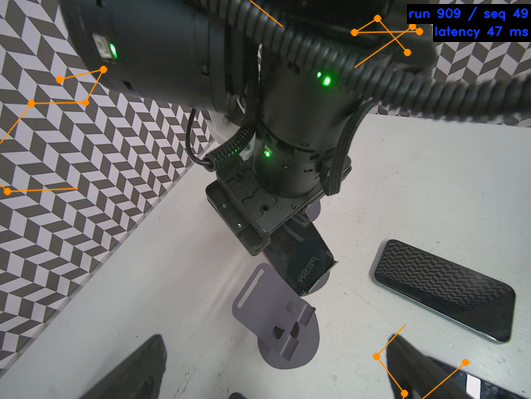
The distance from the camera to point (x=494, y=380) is 209 millimeters.
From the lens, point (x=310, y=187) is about 167 millimeters away.
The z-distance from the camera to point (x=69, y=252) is 422 millimeters.
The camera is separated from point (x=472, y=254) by 290 millimeters.
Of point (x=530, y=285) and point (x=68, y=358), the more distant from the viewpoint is point (x=68, y=358).
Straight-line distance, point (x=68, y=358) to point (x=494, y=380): 562 millimeters.
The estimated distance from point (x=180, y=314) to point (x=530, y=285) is 468 millimeters.
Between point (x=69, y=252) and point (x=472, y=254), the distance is 662 millimeters.
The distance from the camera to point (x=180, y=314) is 339 millimeters.
